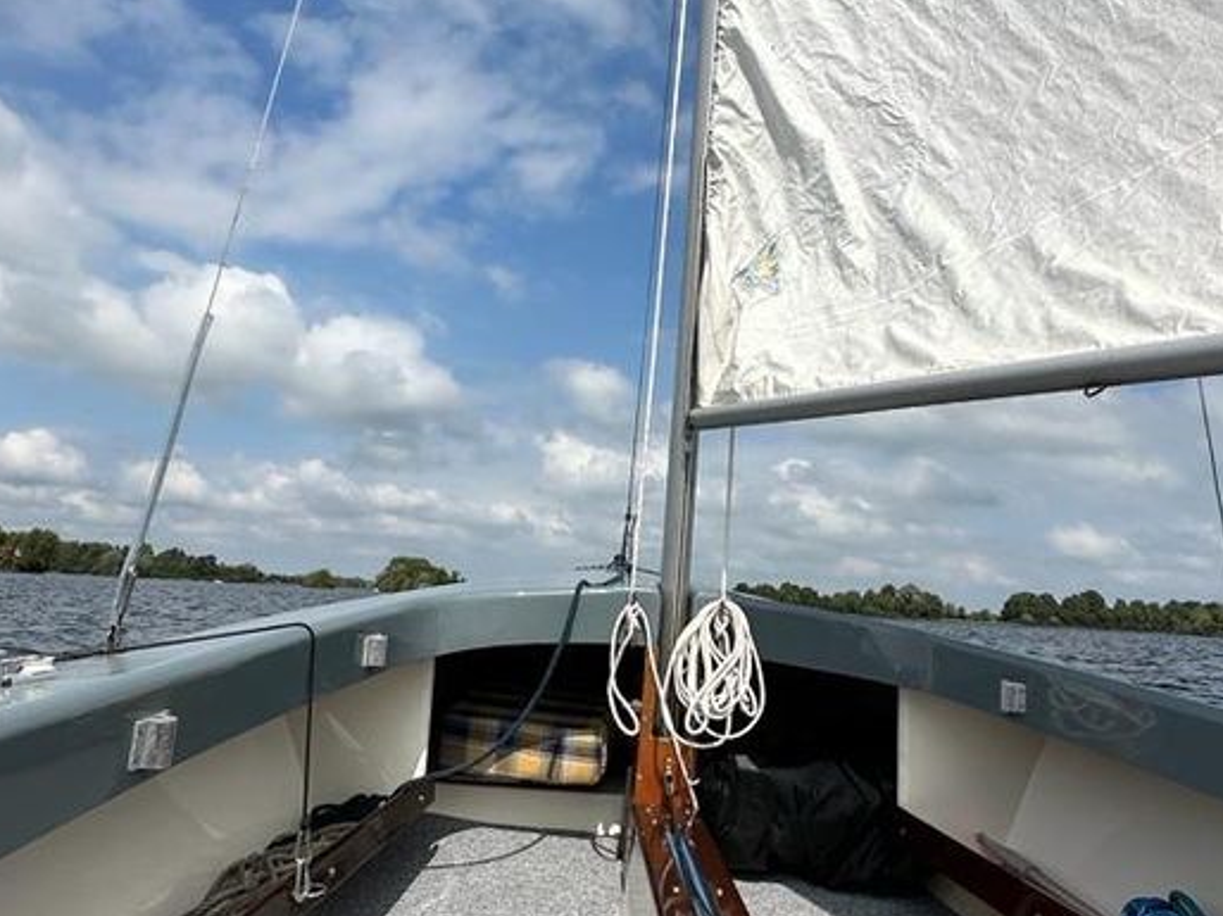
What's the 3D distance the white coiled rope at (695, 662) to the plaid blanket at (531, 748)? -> approximately 2.7 feet
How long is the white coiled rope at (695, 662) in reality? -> approximately 1.8 feet
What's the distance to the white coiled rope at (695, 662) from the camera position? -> approximately 7.1 feet
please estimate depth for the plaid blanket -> approximately 9.3 feet
